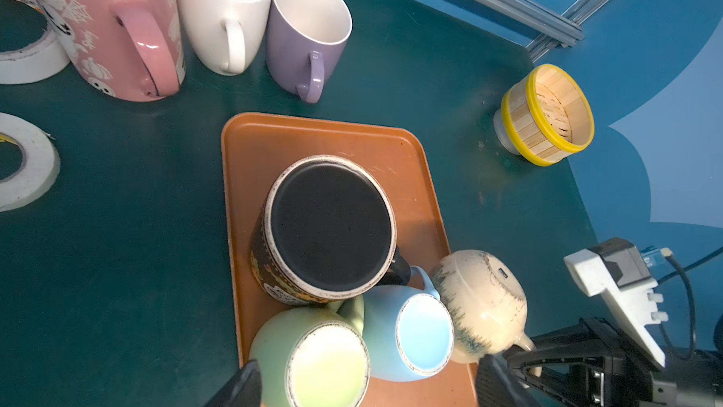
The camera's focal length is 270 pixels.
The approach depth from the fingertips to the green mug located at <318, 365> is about five centimetres.
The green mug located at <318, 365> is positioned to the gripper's left.
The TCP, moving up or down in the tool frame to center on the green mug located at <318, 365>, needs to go eight centimetres down.
